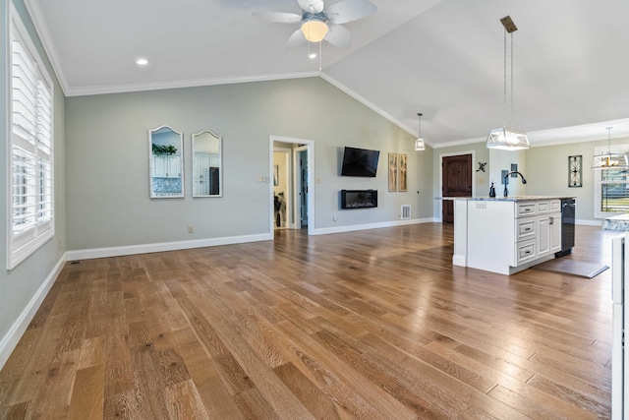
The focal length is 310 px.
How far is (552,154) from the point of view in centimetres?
873

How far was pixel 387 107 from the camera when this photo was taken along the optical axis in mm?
7746

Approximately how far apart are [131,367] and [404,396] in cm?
145

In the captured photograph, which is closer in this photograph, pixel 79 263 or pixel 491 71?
pixel 79 263

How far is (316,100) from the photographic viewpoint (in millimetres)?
6809

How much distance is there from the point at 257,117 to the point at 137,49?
8.16ft

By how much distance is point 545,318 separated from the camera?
2309 millimetres

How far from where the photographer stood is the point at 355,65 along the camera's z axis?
6266 millimetres

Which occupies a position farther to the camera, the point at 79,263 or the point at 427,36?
the point at 427,36

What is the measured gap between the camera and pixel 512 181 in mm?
9109

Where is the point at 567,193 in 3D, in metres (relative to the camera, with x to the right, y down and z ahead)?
(6.90, -0.46, 8.48)

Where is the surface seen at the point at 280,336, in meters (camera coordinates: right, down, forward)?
(-0.22, 0.84, 2.05)

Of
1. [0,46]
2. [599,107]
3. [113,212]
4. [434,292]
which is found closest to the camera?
[0,46]

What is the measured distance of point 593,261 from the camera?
163 inches

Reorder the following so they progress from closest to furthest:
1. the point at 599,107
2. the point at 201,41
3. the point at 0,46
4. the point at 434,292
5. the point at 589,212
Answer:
the point at 0,46, the point at 434,292, the point at 201,41, the point at 599,107, the point at 589,212

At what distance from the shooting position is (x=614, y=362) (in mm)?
1000

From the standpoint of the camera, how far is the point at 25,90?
93.6 inches

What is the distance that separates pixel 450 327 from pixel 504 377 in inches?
23.5

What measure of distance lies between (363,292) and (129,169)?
4091 mm

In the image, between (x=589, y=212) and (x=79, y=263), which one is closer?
(x=79, y=263)

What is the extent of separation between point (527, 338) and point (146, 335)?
2485mm

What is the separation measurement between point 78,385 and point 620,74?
7.42m

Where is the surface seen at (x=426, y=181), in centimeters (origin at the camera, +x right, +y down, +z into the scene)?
(334, -85, 930)
